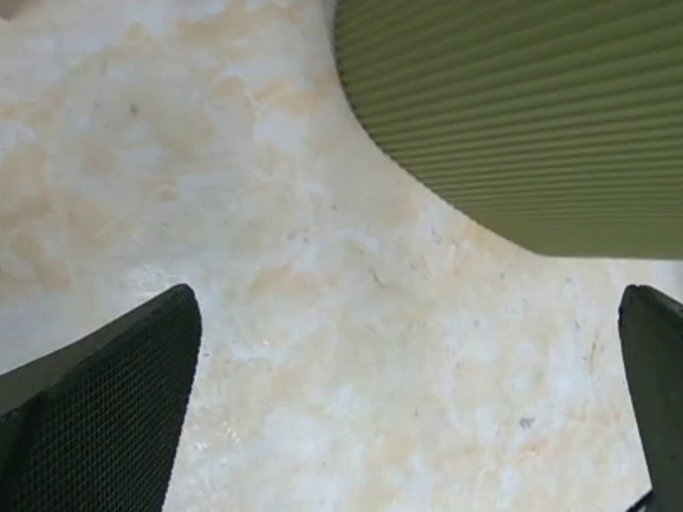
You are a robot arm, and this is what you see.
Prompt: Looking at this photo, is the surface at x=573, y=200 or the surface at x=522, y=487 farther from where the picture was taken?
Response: The surface at x=522, y=487, it's more distant.

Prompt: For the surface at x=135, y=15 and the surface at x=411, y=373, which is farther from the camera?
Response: Looks like the surface at x=411, y=373.

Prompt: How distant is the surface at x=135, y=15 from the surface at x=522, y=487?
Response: My estimate is 26.7 centimetres.

